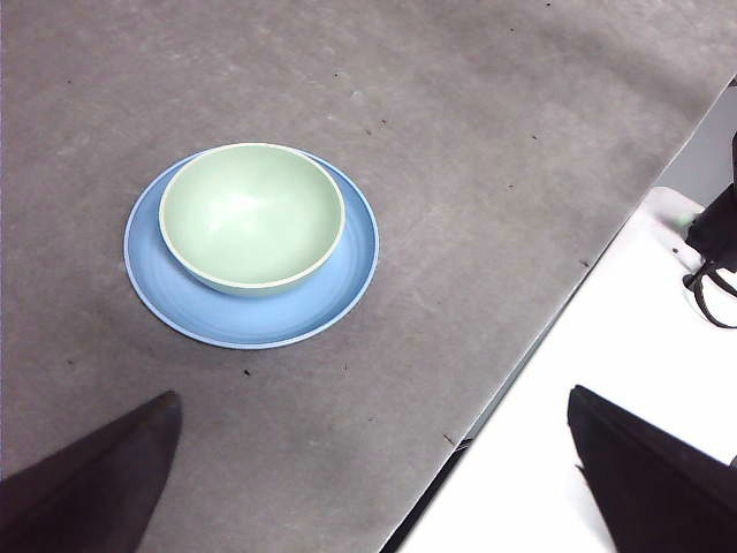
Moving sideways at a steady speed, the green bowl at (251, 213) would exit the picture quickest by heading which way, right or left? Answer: left
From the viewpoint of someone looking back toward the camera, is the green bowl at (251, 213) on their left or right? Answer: right
